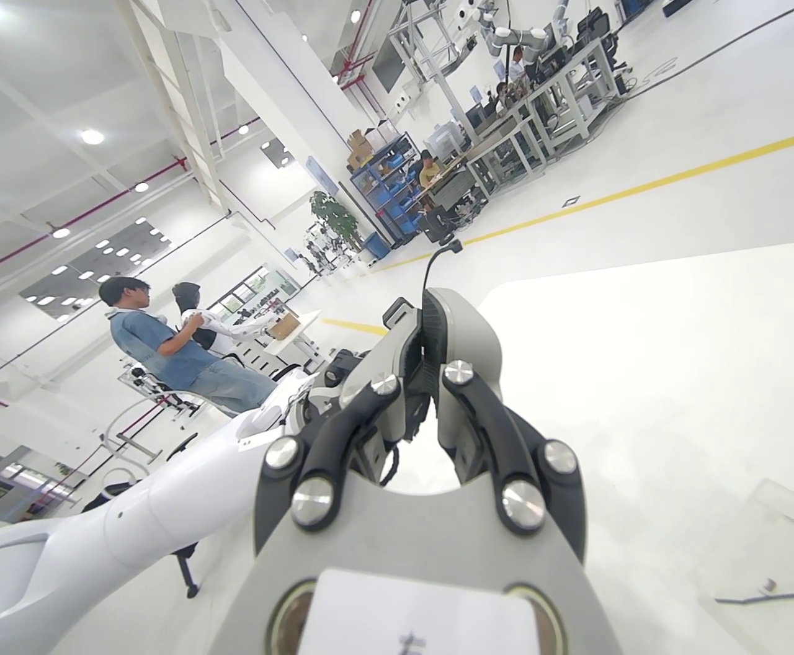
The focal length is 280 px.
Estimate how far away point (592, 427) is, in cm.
32.6
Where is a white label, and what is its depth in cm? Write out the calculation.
Position in the image: (360, 613)
Edge pixels: (309, 611), (533, 611)
Size in pixels = 533 - 309 = 224 px
Real size ~ 3.6 cm
Depth = focal length * real size / size in pixels = 280 * 3.6 / 224 = 4.5 cm
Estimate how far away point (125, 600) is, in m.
2.000
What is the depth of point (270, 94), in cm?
385.1
